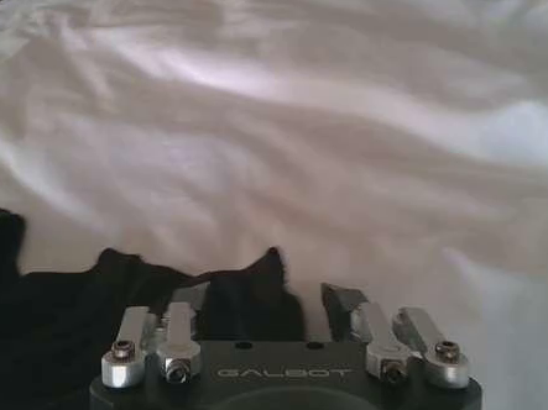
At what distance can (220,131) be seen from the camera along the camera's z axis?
1.369 ft

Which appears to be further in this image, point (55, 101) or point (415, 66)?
point (55, 101)

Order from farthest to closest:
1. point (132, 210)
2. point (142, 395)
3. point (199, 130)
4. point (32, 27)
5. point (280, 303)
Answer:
point (32, 27), point (199, 130), point (132, 210), point (280, 303), point (142, 395)

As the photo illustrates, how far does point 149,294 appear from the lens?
0.954 feet

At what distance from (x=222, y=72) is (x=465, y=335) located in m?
0.360

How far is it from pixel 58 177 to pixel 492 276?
0.360 meters

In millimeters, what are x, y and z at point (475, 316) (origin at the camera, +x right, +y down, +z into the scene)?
(90, 50, 225)

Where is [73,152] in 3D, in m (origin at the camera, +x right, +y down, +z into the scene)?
(-0.192, -0.050, 0.451)

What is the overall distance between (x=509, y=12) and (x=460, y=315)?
34.5cm

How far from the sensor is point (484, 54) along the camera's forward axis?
15.09 inches

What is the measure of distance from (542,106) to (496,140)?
0.034 metres

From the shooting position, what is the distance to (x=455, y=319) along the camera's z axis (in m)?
0.227

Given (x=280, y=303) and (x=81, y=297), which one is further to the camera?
(x=81, y=297)

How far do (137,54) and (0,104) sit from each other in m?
0.195

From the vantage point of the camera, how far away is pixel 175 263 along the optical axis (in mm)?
318

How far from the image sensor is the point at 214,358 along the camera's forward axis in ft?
0.429

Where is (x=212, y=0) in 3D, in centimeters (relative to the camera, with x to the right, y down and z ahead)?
(-9.1, -30.1, 69.5)

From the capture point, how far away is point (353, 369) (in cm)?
12.9

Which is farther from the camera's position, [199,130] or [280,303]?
[199,130]

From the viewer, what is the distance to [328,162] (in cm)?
34.9

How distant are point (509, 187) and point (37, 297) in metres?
0.292

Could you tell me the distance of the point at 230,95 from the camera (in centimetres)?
46.7

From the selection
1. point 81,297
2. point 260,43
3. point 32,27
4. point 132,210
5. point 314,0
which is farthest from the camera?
point 32,27
